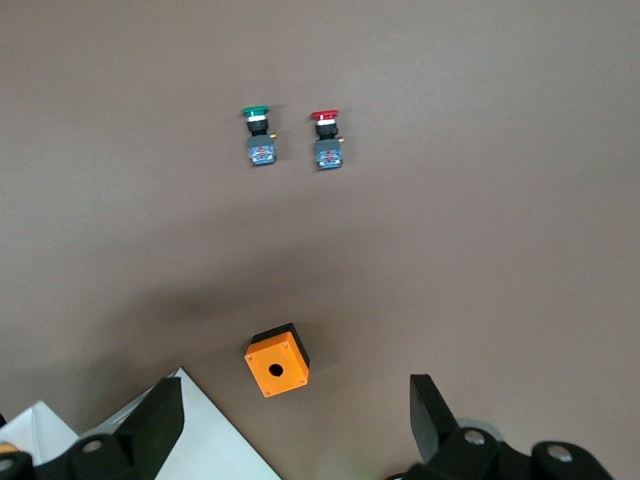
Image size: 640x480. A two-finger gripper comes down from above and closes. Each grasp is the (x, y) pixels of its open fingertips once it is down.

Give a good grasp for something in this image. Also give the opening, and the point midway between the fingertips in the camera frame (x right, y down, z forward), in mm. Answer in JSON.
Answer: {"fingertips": [[308, 141], [346, 137]], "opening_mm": 53, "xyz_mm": [8, -144, 547]}

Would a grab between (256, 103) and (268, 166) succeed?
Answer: Yes

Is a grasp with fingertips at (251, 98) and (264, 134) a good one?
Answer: No

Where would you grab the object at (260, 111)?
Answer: [[243, 138], [282, 132]]

